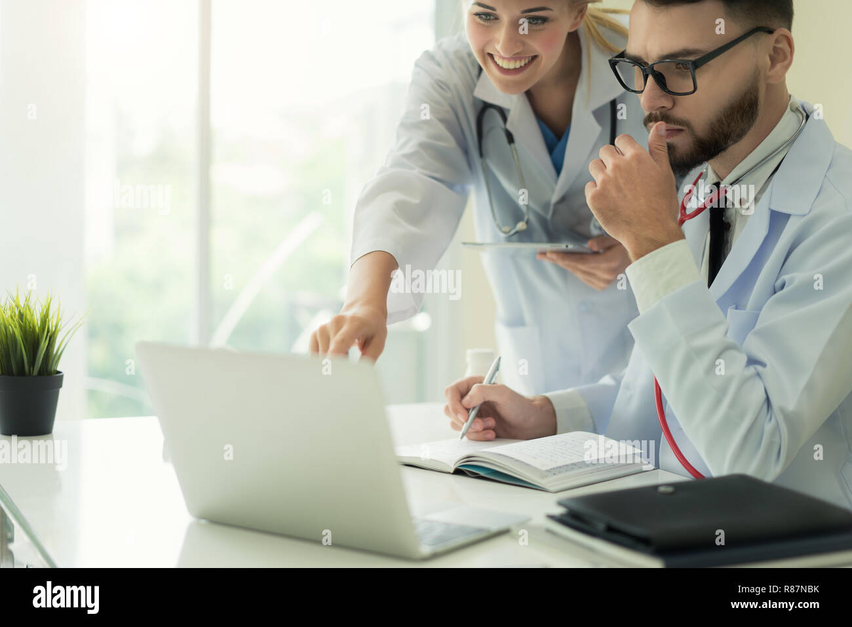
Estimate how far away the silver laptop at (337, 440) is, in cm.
83.3
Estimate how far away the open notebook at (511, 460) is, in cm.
120.0
